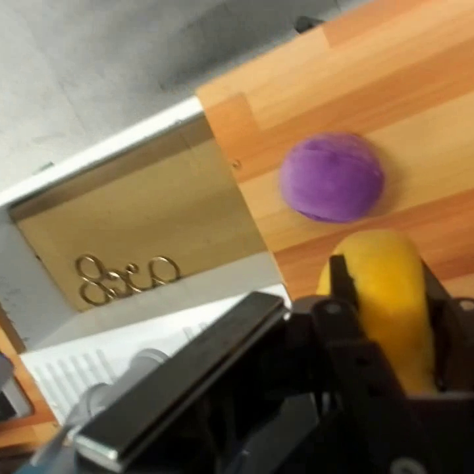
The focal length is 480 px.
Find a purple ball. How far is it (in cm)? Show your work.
Location: (331, 173)
Opposite edges: (280, 178), (384, 178)
Size in the image = 384 - 280 = 104 px
Actual size ~ 6.7 cm
Distance = focal length * actual size / size in the image = 480 * 6.7 / 104 = 30.9 cm
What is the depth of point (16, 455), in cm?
56.5
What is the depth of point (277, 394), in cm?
12.3
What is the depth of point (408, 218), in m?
0.35
